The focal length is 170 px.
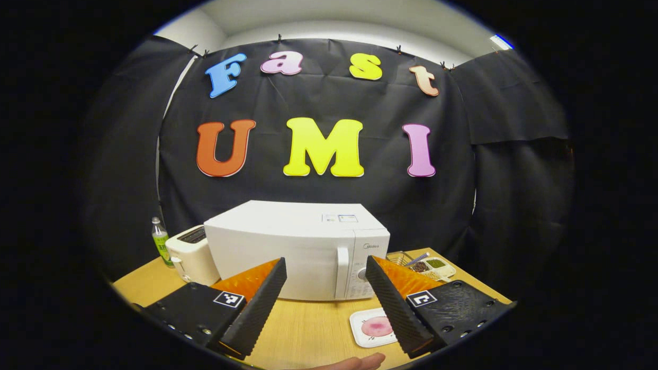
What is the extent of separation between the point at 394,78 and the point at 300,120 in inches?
23.44

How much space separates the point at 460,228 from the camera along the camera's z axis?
2.352 ft

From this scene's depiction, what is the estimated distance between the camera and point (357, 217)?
0.419m

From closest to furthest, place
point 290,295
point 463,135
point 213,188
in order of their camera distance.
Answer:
point 290,295, point 213,188, point 463,135

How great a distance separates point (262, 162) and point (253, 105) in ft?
1.046

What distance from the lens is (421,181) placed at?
0.695m

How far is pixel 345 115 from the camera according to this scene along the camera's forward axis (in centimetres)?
70.1

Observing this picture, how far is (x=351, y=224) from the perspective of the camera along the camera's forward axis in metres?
0.362

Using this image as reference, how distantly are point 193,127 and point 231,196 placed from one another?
0.460m

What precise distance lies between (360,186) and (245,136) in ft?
1.815

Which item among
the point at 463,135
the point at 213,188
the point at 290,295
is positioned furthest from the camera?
the point at 463,135

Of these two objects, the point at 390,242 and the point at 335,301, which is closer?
the point at 335,301

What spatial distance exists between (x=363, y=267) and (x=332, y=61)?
3.358 feet

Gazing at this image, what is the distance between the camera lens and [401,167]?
0.690 metres

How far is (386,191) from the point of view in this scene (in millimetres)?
685

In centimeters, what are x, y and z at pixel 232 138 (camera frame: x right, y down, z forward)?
(-43.1, -23.5, 63.9)

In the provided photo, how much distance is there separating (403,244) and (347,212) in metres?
0.429

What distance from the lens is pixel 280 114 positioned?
67.6 cm

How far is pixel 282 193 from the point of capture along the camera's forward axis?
683mm

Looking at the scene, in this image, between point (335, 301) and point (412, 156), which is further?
point (412, 156)

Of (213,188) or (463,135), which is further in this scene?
(463,135)

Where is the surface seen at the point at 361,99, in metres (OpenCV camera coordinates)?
(0.157, -0.461, 0.702)

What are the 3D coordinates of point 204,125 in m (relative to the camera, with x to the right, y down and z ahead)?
(-0.601, -0.327, 0.602)
